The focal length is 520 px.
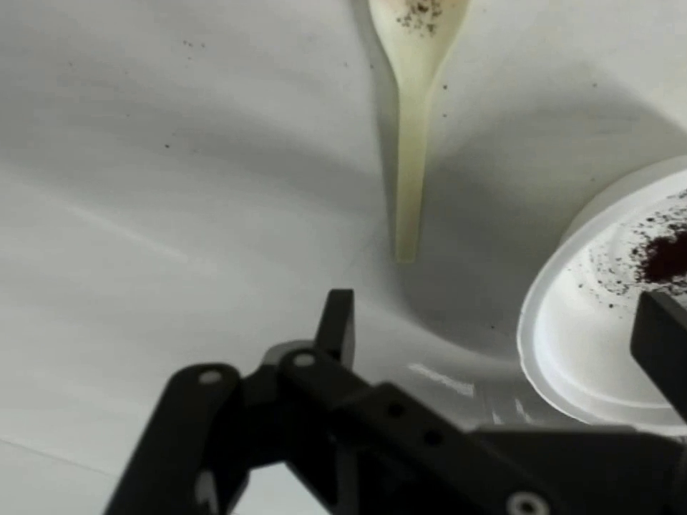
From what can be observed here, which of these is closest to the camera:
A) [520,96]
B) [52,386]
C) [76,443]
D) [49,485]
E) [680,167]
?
[680,167]

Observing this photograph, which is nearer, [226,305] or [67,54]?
[67,54]

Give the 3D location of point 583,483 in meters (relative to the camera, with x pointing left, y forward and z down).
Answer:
(-0.038, 0.080, 0.036)

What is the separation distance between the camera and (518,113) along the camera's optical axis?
0.212 metres

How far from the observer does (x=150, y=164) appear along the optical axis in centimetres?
25.5

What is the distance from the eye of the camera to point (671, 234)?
235 millimetres

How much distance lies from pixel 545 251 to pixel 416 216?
6.8 centimetres

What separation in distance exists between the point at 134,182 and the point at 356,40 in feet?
0.426

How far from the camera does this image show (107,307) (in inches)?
12.75

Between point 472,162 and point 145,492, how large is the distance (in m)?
0.188

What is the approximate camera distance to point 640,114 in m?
0.204

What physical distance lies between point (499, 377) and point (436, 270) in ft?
0.307

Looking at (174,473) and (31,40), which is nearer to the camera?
(174,473)

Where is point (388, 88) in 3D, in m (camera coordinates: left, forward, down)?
(-0.019, 0.214, -0.069)

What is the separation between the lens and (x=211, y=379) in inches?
4.27

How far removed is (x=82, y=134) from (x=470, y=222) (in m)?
0.183

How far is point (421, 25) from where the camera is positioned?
195 mm

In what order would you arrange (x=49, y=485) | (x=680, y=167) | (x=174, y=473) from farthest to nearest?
(x=49, y=485)
(x=680, y=167)
(x=174, y=473)

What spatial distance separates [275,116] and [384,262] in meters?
0.092

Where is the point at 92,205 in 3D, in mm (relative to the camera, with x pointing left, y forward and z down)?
(124, 276, -26)

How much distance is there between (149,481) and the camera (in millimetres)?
84

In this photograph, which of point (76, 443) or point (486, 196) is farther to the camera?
point (76, 443)

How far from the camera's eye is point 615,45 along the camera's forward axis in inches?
7.46
